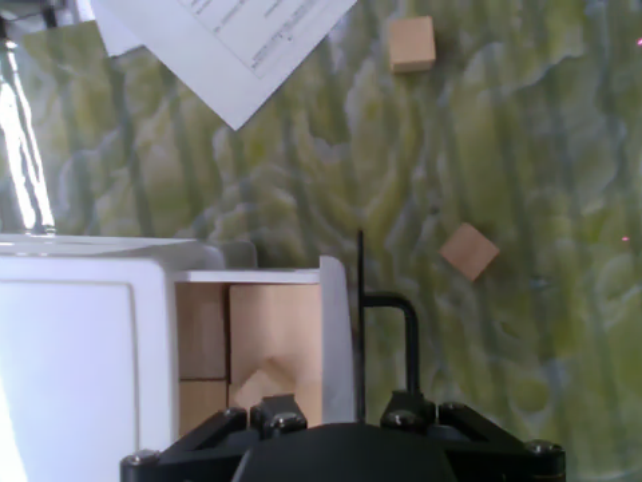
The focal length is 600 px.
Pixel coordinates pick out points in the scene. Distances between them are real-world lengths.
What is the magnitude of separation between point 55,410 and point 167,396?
0.166 feet

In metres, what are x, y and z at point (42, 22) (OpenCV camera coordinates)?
(-0.215, -0.169, 0.481)

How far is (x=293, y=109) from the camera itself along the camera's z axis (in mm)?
465

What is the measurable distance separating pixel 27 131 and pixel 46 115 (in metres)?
0.019

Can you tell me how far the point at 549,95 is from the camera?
1.470ft

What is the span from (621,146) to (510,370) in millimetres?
188

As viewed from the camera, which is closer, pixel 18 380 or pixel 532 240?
pixel 18 380

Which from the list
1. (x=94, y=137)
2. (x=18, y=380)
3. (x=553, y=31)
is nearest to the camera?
(x=18, y=380)

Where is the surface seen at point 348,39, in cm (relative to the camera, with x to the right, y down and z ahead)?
(2.1, -15.4, 46.0)

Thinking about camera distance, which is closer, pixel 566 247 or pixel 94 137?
pixel 566 247

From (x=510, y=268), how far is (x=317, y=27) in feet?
0.772

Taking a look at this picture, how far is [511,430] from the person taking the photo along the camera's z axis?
45.7 centimetres

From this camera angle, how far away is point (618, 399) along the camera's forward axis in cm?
44.9

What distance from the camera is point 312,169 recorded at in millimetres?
466

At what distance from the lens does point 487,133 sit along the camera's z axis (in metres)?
0.453

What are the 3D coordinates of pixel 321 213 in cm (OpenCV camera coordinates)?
(0.1, -2.1, 46.6)

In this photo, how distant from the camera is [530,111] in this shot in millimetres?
450

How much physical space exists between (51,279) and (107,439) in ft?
0.244

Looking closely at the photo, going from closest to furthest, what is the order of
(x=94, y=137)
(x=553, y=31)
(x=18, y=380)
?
(x=18, y=380) < (x=553, y=31) < (x=94, y=137)

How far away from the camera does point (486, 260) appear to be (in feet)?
1.438

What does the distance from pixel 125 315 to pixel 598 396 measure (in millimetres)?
357

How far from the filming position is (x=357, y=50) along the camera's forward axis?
46.0 cm

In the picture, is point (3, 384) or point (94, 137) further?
point (94, 137)
